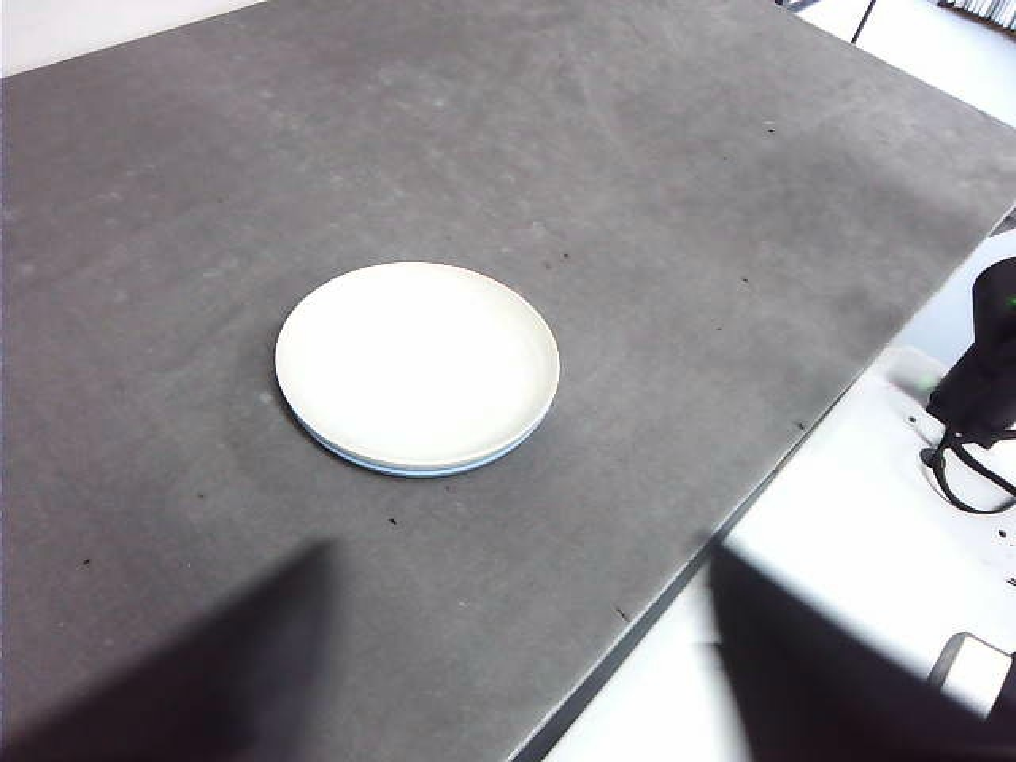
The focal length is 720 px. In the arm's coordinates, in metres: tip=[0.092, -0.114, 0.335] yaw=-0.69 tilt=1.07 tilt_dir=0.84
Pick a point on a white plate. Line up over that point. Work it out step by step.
White plate: pixel (418, 369)
Where the gripper would land: below the image
Offset right in the image ≈ -0.055 m
Offset up in the image ≈ 0.306 m
Image right, in the arm's axes = (cos(yaw), sin(yaw)) = (cos(-0.69), sin(-0.69)) = (0.771, -0.637)
Image up, in the arm's axes = (-sin(yaw), cos(yaw)) = (0.637, 0.771)
Move = offset right × image right + offset up × image up = -0.055 × (0.771, -0.637) + 0.306 × (0.637, 0.771) = (0.153, 0.271) m
Goal = tip + move = (0.092, -0.114) + (0.153, 0.271) = (0.245, 0.157) m
Distance to move = √(0.153² + 0.271²) = 0.311 m
Lined up already (within 0.02 m)? 0.311 ≥ 0.02, so no
